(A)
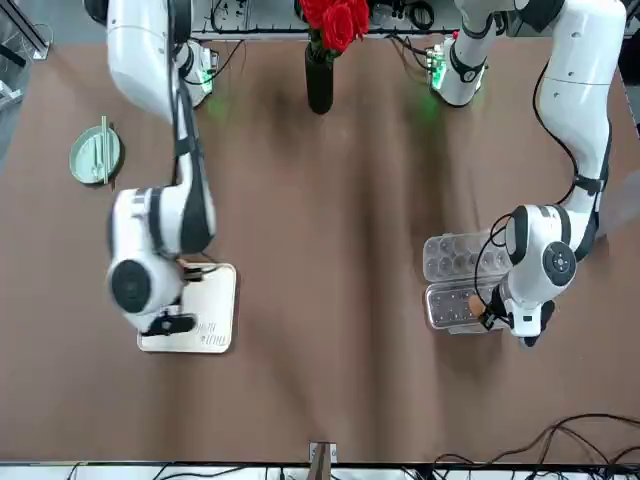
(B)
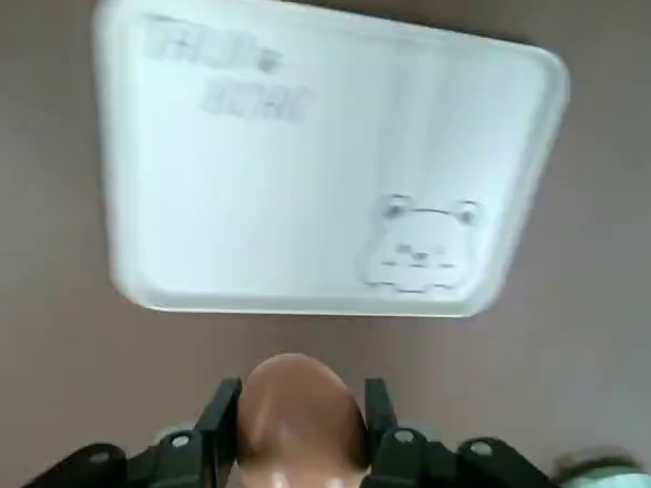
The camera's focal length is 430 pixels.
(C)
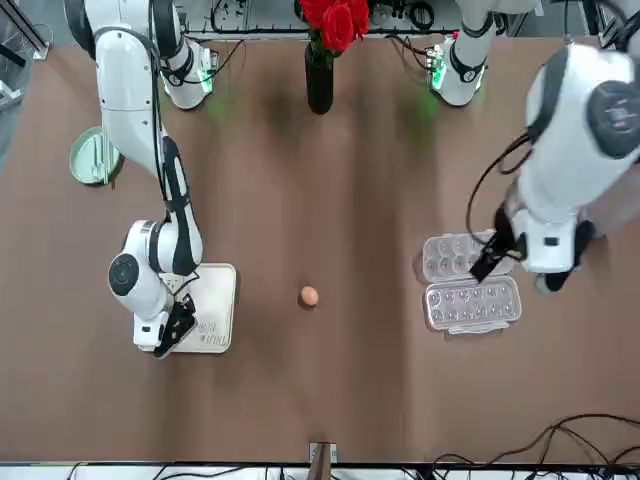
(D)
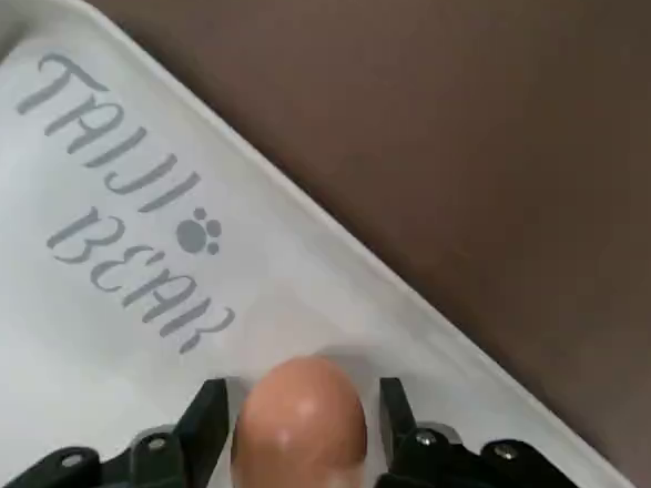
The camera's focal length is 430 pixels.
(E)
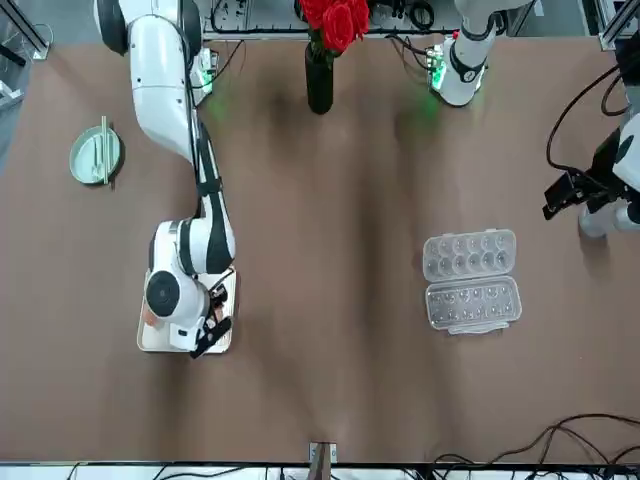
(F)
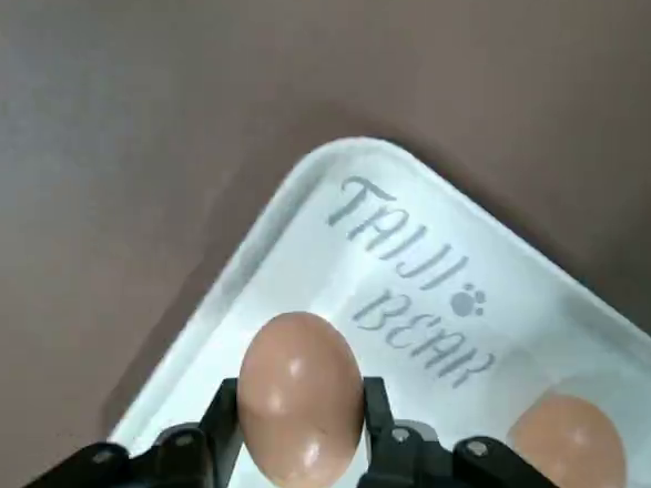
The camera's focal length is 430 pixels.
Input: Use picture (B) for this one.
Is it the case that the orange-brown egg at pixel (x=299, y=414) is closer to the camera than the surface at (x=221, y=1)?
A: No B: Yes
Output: B: Yes
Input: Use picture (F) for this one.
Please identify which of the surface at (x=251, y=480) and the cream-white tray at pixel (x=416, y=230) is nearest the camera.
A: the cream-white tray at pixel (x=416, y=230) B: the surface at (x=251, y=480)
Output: A: the cream-white tray at pixel (x=416, y=230)
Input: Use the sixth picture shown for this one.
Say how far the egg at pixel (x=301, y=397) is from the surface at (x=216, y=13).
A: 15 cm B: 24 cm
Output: A: 15 cm
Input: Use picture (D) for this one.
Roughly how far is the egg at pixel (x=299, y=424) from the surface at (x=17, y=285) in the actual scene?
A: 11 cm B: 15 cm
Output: A: 11 cm
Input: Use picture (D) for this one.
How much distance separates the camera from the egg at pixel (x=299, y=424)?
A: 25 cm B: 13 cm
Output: B: 13 cm
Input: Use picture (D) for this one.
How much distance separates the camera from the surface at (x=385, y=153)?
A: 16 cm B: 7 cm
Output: A: 16 cm
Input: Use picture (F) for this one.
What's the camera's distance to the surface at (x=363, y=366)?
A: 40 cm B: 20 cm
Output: B: 20 cm
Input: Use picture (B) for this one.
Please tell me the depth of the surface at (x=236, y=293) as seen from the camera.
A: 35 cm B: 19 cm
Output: A: 35 cm
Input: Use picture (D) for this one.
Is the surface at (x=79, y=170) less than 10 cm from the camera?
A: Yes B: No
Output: B: No
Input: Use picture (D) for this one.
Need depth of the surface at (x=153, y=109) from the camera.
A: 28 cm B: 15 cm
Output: B: 15 cm
